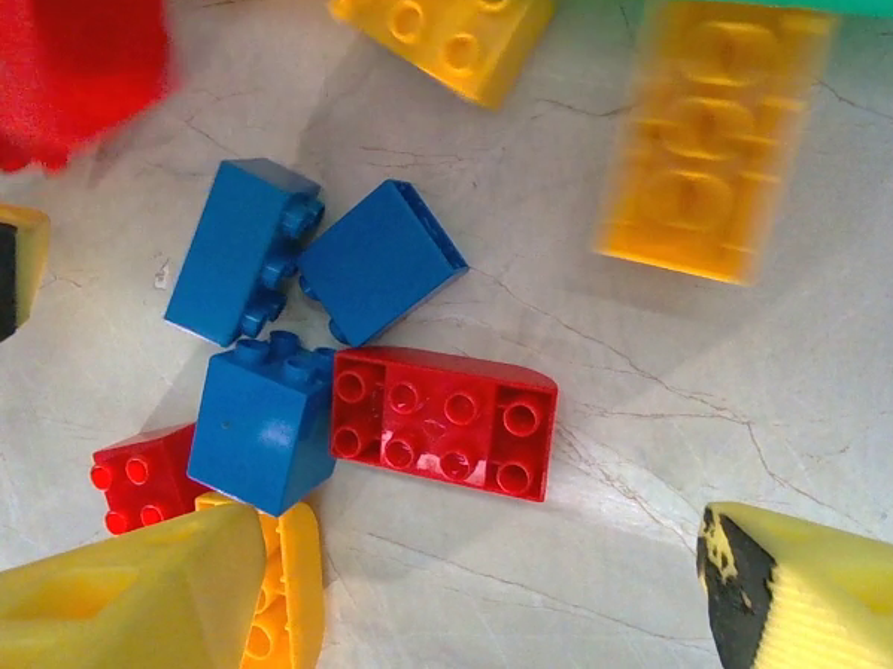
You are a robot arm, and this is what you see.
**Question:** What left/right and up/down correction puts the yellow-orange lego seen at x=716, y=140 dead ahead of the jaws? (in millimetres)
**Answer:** right 55mm; up 49mm

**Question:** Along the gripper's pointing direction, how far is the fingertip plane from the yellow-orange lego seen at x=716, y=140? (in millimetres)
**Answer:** 71mm

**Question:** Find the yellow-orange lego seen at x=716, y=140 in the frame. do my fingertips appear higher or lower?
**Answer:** lower

